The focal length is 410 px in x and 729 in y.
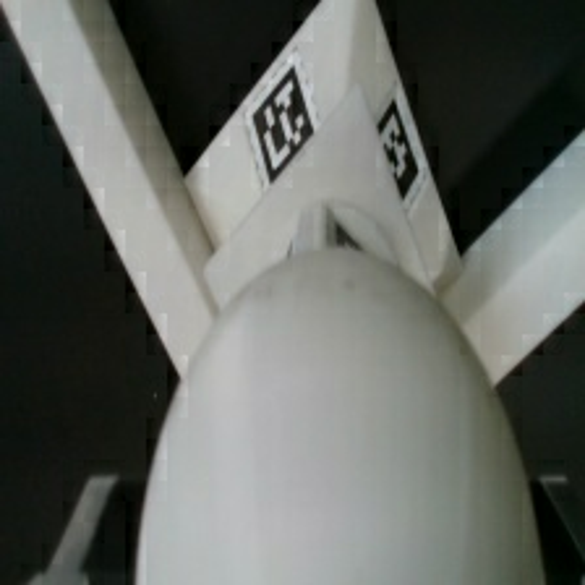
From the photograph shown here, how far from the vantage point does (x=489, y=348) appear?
0.160 meters

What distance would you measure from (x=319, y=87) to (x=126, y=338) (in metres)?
0.115

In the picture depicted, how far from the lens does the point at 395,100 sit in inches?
6.35

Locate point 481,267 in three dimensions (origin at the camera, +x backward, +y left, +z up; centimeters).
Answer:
(-17.0, -7.6, 0.5)

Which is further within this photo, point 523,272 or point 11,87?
point 11,87

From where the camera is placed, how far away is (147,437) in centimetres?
20.9

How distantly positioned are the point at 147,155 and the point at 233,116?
0.035 meters

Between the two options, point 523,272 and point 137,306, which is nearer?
point 523,272

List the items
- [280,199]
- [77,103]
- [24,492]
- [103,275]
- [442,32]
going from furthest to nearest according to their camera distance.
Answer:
[24,492] > [103,275] > [442,32] > [77,103] > [280,199]

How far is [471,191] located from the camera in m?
0.180

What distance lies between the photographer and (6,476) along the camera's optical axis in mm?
217

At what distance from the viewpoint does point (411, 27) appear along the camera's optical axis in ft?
0.549

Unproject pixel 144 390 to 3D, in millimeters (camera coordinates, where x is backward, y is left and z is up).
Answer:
(-203, 75, -28)

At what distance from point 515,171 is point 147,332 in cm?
17.1

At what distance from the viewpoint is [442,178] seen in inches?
7.04

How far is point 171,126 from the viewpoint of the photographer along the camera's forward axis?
17.8 cm

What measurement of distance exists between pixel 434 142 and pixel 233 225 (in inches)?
3.45
